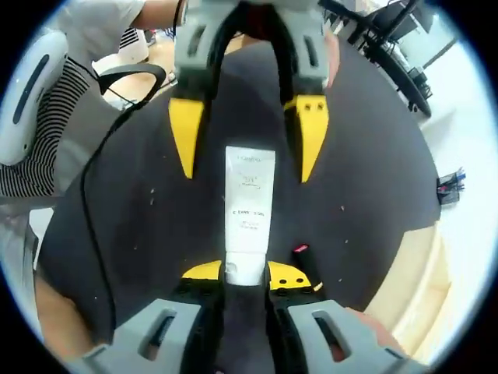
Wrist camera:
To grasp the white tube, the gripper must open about 35 mm.
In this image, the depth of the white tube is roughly 140 mm.
